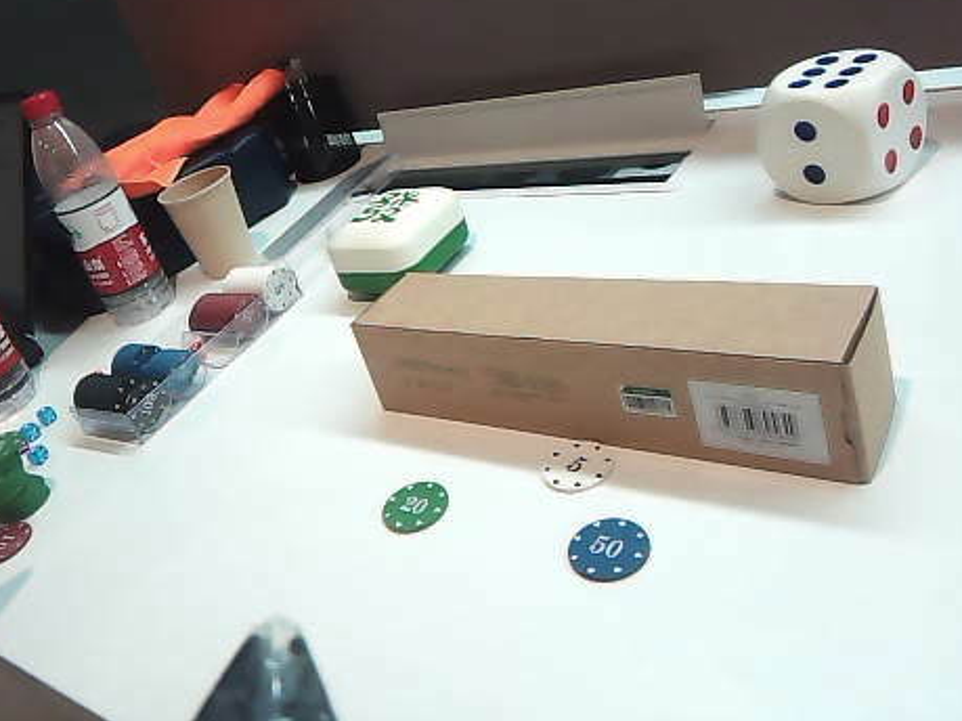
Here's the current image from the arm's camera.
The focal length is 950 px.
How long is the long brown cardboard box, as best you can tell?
292 millimetres
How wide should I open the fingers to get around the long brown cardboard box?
90 millimetres
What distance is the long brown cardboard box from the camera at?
482 millimetres
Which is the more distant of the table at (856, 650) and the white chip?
the white chip
